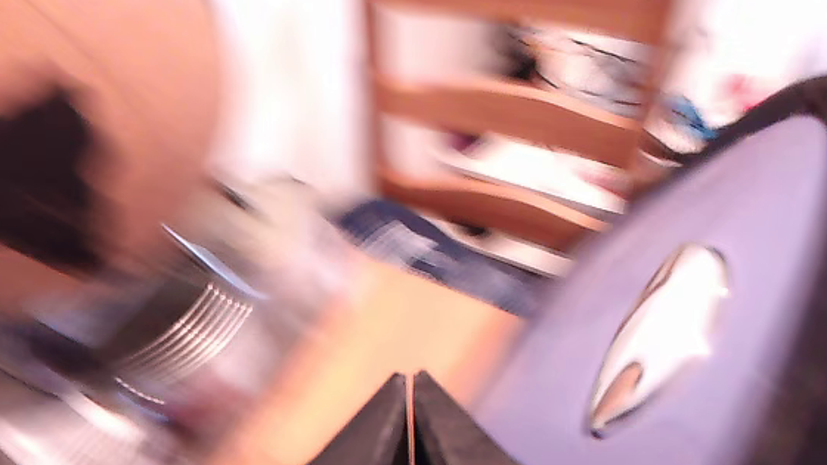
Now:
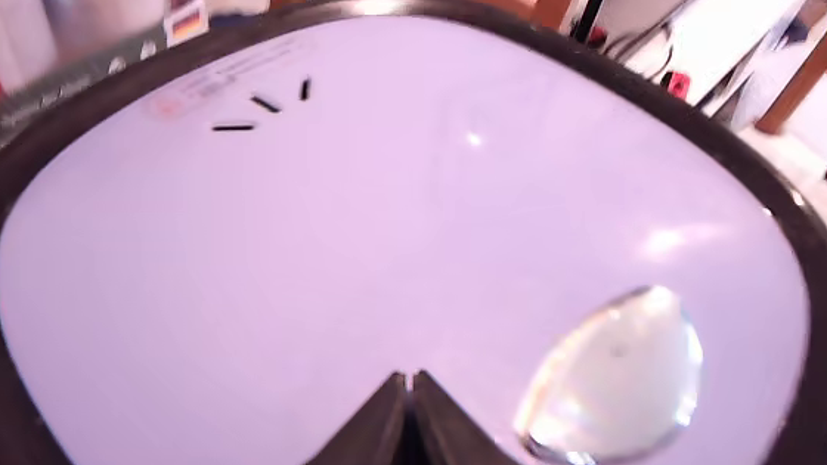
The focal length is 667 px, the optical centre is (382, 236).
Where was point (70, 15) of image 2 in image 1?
[277, 317]
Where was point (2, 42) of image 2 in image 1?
[246, 371]
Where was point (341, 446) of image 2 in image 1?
on the gripper
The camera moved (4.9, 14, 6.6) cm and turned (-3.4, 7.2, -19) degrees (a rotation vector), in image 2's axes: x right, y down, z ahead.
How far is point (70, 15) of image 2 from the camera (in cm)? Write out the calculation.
In image 1: (277, 317)
Lens distortion: small
Corrected for the turn = (277, 317) rotated by (3.4, -7.2, 19) degrees = (176, 226)
Shift in y = 226 - 15 = 211 px
Pixels from centre = 226 - 236 = -10 px
Depth = (focal length × move down - pixels from centre × move ahead) / shift = (667 × 14 - (-10) × 6.6) / 211 = (9338 - (-66)) / 211 = 9404 / 211 = 44.6 cm
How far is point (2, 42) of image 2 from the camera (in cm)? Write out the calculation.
In image 1: (246, 371)
Lens distortion: small
Corrected for the turn = (246, 371) rotated by (3.4, -7.2, 19) degrees = (127, 268)
Shift in y = 268 - 42 = 226 px
Pixels from centre = 268 - 236 = 32 px
Depth = (focal length × move down - pixels from centre × move ahead) / shift = (667 × 14 - 32 × 6.6) / 226 = (9338 - 211.2) / 226 = 9126.8 / 226 = 40.4 cm
